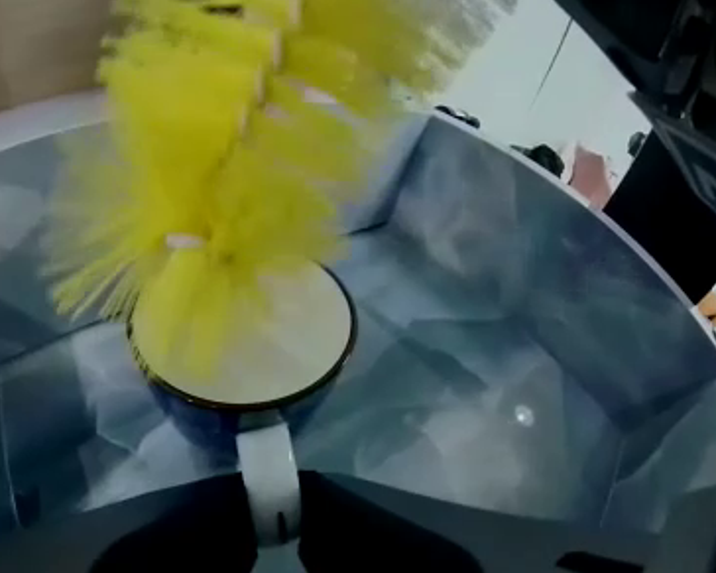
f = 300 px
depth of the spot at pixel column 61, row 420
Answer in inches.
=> 4.1 inches
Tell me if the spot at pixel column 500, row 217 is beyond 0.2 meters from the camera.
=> yes
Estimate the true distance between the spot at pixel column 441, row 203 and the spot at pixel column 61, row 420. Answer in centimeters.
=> 36.9 centimeters
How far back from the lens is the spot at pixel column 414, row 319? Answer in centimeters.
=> 25.5 centimeters
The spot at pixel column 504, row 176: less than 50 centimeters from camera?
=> yes
